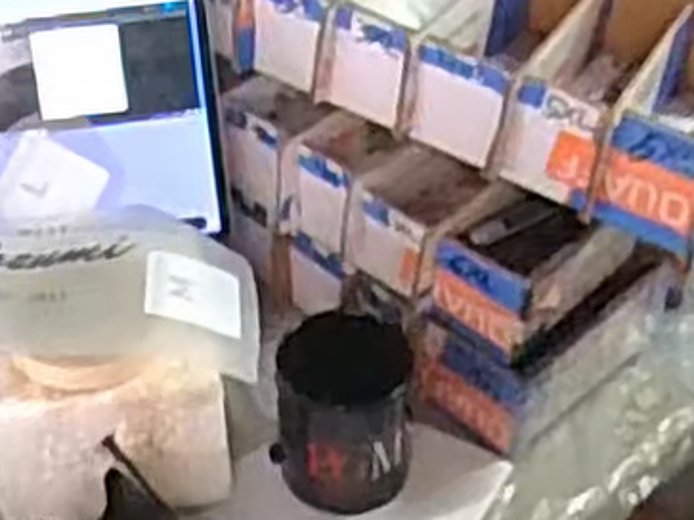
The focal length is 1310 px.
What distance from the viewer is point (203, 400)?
2.406ft

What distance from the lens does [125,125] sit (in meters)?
0.807

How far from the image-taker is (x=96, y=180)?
0.811m

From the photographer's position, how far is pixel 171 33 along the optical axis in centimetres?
79.6

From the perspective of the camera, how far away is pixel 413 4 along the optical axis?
2.736ft

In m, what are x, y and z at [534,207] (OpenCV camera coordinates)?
(0.110, -0.031, 0.782)

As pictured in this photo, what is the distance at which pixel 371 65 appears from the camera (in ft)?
2.546

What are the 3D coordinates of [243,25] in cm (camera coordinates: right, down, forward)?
(-6.5, -14.7, 81.9)

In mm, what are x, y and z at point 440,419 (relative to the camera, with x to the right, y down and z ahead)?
(60, 102, 846)

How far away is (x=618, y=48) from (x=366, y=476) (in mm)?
315

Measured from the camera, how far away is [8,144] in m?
0.793

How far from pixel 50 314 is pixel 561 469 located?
32.7 centimetres

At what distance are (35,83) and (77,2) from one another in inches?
2.18

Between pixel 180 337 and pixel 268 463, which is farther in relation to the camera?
pixel 268 463

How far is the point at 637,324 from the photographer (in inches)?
34.18

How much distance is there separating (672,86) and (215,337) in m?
0.332

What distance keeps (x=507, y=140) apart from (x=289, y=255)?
0.716ft

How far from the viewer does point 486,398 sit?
0.817 metres

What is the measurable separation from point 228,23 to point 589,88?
23.7 centimetres

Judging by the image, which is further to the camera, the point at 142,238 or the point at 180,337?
the point at 142,238
